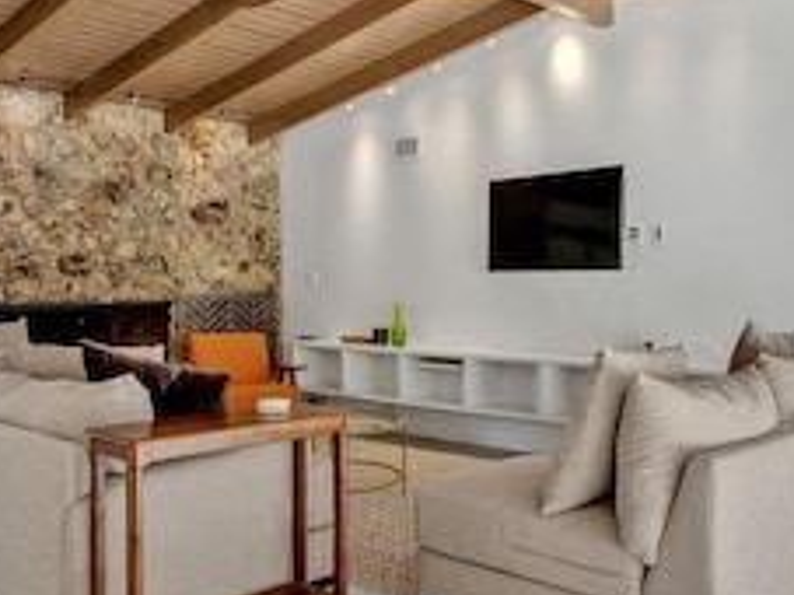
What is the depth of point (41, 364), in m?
4.105
